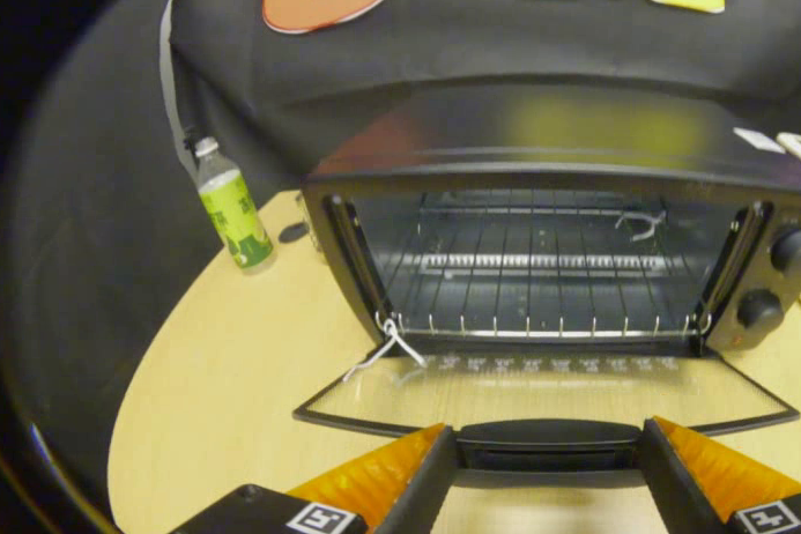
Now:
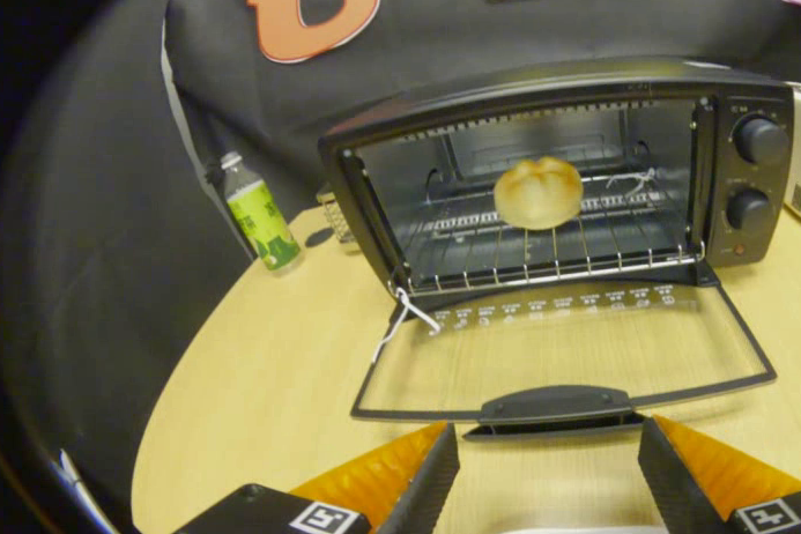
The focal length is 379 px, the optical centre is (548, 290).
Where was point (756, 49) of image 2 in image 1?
[788, 90]
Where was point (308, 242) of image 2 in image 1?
[281, 236]
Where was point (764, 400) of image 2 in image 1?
hidden
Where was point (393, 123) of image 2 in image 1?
[398, 177]
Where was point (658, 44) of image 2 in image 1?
[689, 69]
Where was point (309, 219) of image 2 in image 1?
[284, 205]
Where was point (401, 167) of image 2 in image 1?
[396, 198]
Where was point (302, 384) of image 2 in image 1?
[276, 419]
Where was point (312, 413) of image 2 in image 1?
[289, 455]
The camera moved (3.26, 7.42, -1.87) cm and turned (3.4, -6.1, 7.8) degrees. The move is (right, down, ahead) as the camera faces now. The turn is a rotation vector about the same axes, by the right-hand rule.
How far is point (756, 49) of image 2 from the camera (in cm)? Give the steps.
Same point in image 1: (788, 90)
Lens distortion: too large to triangulate
Depth by eye ≈ 47.6 cm
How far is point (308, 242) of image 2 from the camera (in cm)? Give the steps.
Same point in image 1: (281, 236)
Lens distortion: too large to triangulate
Depth by eye ≈ 50.2 cm
